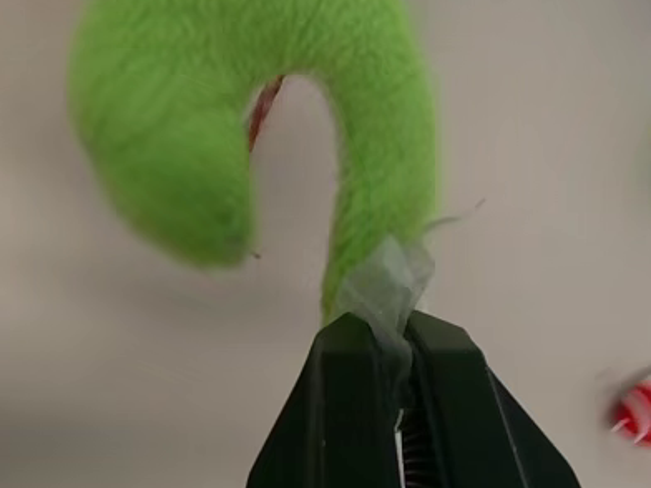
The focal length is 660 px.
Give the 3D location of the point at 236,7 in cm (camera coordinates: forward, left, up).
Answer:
(10.3, 1.4, 3.7)

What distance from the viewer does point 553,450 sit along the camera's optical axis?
69 millimetres

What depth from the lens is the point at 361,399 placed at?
0.236ft

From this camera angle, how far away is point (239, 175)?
0.108 m

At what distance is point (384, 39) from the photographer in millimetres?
107

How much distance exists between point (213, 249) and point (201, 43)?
3.4 cm

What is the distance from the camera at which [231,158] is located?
0.108 metres

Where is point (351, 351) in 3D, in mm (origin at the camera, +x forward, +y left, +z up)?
(80, -3, -13)

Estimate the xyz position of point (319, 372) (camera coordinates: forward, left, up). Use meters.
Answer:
(0.076, 0.001, -0.015)

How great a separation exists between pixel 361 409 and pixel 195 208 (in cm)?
5.0

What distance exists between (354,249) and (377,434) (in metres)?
0.038

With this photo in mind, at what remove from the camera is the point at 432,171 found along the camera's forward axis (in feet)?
0.356

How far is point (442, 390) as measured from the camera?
7.4cm

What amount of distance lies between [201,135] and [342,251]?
0.098 ft

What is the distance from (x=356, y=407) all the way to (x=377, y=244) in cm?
3.3

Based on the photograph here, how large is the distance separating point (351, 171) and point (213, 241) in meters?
0.026

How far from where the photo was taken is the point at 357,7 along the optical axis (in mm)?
106

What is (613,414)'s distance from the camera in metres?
0.470
